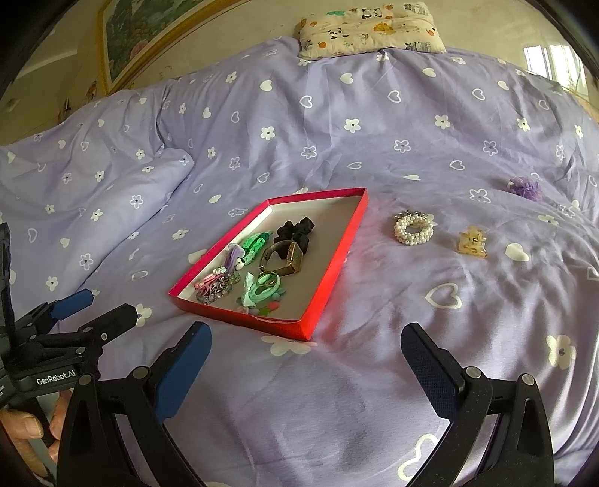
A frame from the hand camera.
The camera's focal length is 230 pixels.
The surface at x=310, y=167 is 0.043 m above the bed.
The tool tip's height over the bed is 0.060 m.
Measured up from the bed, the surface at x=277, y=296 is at 0.000 m.
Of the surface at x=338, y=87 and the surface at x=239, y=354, the surface at x=338, y=87 is higher.
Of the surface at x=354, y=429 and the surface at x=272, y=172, the surface at x=272, y=172 is higher.
